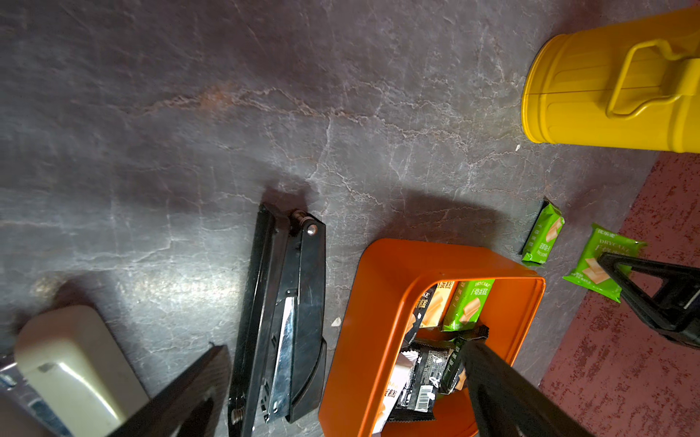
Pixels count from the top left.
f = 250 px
**Counting sideways only, which of the green packet at [589, 275] or the long black metal stapler sits farther from the right side of the frame?**
the long black metal stapler

**If you slide a card upward over the picture from the bottom, which of the green packet at [589, 275] or the long black metal stapler disappears later?**
the green packet

**Suppose each object is pasted where the other one was. Is the long black metal stapler now to the right or left of the green packet at [589, 275]?**
right

**With equal real widths, which would appear wider in the image: the long black metal stapler or the green packet at [589, 275]?**
the long black metal stapler

**A curtain is raised over the photo from its bottom edge. Which of the long black metal stapler or the green packet at [589, 275] gets covered first?**
the long black metal stapler

